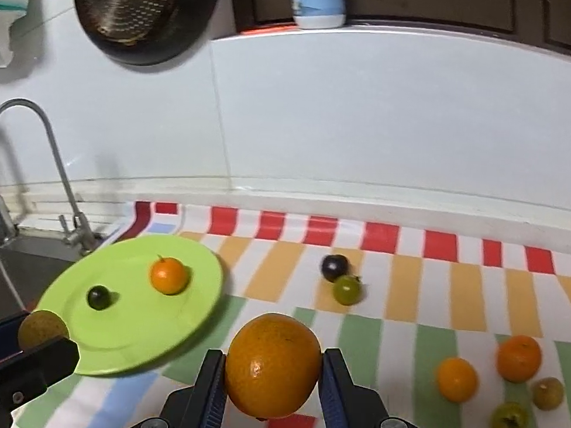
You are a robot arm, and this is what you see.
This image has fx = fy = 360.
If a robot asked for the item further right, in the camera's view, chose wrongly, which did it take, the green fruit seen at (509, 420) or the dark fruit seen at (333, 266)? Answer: The dark fruit
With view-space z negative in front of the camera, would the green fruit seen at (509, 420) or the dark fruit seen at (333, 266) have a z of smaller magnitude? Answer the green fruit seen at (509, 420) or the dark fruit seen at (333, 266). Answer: The green fruit
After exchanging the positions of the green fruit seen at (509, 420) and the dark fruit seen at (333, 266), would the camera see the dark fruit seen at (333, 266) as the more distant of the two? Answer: No
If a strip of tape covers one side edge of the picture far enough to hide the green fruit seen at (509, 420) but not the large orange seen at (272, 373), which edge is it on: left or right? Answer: Right
